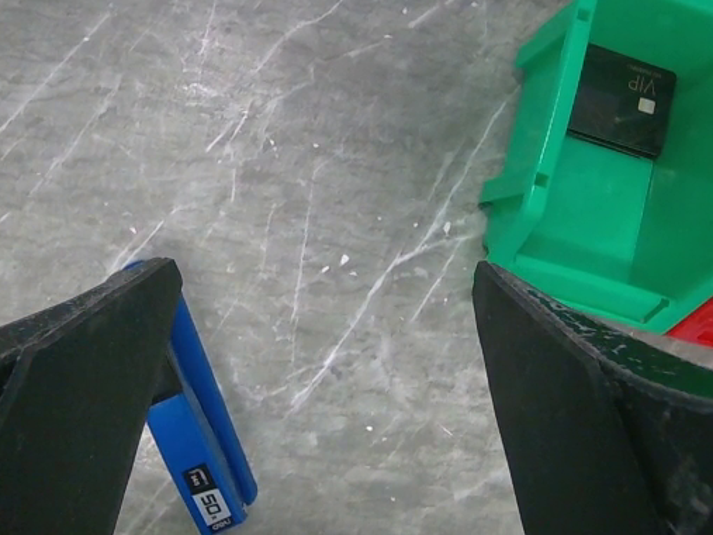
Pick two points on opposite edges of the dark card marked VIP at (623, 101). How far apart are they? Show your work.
Real size: about 6.0 cm
Edge pixels: (612, 149), (634, 60)
Size in the image = sqrt((634 - 612)^2 + (149 - 60)^2) = 92 px
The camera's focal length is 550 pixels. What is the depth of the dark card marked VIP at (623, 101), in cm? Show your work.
Depth = focal length * real size / size in the image = 550 * 6.0 / 92 = 35.9 cm
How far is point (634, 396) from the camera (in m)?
0.075
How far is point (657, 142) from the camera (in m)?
0.353
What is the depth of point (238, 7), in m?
0.342
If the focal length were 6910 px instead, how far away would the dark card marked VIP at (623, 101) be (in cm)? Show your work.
Depth = focal length * real size / size in the image = 6910 * 6.0 / 92 = 450.7 cm
